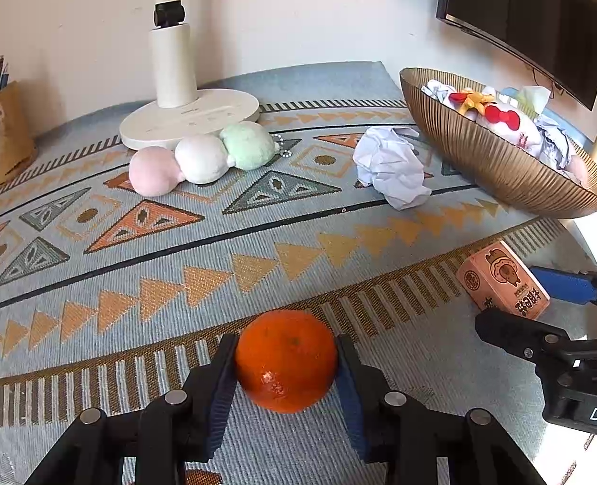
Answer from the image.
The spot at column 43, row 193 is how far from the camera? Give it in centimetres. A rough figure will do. ~20 cm
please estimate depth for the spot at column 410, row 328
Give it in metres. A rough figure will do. ~0.14 m
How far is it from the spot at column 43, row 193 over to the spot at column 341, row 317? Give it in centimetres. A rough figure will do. ~29 cm
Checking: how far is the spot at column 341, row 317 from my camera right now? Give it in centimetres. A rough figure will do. ~14 cm
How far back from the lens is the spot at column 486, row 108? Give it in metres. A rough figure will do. ~0.18 m
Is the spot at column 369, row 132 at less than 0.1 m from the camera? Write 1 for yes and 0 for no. 0
